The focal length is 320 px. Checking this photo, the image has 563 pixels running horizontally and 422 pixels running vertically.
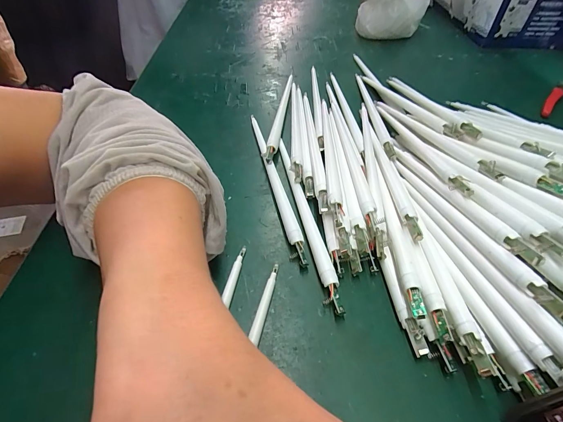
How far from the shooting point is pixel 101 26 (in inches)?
36.92

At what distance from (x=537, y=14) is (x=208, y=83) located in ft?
1.760

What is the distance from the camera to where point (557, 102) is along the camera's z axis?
1.353 ft

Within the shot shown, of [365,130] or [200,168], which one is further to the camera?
[365,130]

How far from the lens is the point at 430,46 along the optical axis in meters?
0.557

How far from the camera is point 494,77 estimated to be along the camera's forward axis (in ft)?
1.573

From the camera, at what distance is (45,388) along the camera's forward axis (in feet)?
0.578

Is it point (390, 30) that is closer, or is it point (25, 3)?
point (390, 30)

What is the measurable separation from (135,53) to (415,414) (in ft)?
3.906

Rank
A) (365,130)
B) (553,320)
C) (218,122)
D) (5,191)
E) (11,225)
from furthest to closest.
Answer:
(11,225) → (218,122) → (365,130) → (5,191) → (553,320)

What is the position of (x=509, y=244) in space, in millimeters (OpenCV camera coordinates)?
(139, 20, 195)

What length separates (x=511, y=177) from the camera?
232 mm

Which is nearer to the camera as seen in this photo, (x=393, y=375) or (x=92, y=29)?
(x=393, y=375)

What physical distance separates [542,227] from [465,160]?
88 mm

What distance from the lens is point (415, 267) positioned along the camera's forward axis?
211 mm

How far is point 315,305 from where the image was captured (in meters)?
0.215

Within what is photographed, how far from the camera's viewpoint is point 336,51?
52.4 cm

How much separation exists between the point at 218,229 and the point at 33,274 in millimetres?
137

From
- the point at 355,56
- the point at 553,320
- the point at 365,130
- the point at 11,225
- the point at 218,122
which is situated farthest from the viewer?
the point at 11,225

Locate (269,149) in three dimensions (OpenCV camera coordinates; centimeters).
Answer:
(-1.1, -5.9, 30.6)

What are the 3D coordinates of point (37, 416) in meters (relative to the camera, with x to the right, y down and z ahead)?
(-0.127, 0.107, 0.167)

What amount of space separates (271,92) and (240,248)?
25.4cm
